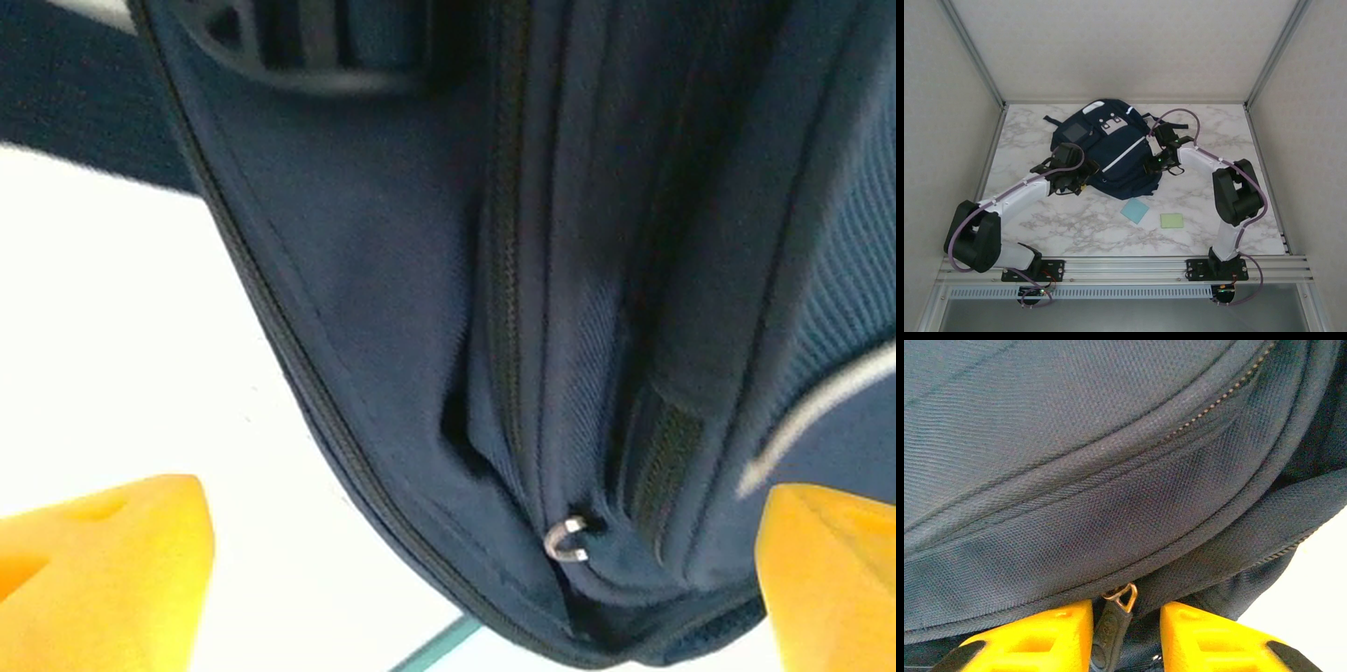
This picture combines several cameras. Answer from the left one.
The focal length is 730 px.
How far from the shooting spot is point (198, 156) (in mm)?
111

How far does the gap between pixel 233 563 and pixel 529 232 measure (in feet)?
0.407

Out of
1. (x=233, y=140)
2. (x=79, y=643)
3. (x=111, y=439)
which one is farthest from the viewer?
(x=111, y=439)

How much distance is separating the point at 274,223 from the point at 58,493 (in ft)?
0.265

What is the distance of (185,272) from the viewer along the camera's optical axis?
5.89 inches

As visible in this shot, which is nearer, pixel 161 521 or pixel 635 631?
pixel 161 521

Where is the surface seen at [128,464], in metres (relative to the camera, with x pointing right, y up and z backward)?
(-0.067, -0.027, -0.157)

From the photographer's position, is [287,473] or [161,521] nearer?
[161,521]

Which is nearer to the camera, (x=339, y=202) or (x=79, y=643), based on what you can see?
(x=79, y=643)

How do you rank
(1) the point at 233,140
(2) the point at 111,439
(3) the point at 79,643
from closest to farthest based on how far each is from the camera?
(3) the point at 79,643 → (1) the point at 233,140 → (2) the point at 111,439

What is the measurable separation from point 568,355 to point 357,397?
38 mm

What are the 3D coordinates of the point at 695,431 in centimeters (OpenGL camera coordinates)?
(3.9, -1.5, -11.3)

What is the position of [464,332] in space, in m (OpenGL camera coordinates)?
(0.003, 0.001, -0.127)

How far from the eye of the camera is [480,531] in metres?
0.147

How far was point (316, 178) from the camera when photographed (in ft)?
0.365

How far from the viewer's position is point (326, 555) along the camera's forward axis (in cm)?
20.0

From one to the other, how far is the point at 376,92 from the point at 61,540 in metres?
0.069

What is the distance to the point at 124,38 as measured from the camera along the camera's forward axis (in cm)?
12.6

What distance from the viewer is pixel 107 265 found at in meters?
0.141

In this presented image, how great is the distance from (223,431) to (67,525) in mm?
88

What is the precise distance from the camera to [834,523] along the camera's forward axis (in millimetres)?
78

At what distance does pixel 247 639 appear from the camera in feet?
0.650

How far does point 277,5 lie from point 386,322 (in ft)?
0.170
